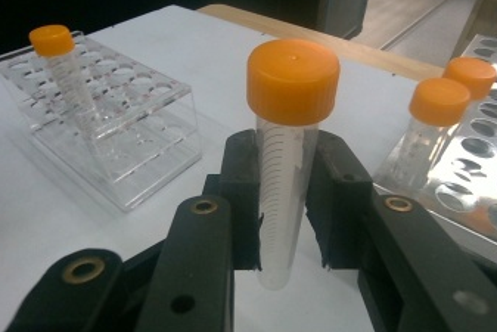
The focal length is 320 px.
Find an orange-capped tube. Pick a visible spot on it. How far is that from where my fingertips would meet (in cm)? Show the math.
Where the fingertips would meet: at (284, 179), depth ≈ 11.2 cm
Orange-capped tube: at (440, 98), depth ≈ 12.6 cm
Forward = object depth − fingertip depth = 12.6 − 11.2 = 1.4 cm
Right of the fingertips ≈ 6.3 cm
Down from the fingertips ≈ -3.1 cm
Total distance = √(forward² + right² + down²) = √(1.4² + 6.3² + (-3.1)²) = 7.2 cm
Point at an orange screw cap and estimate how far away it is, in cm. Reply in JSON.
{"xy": [292, 67], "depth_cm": 6.7}
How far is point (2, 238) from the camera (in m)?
0.22
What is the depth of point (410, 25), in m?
2.34
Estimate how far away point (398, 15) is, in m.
2.50
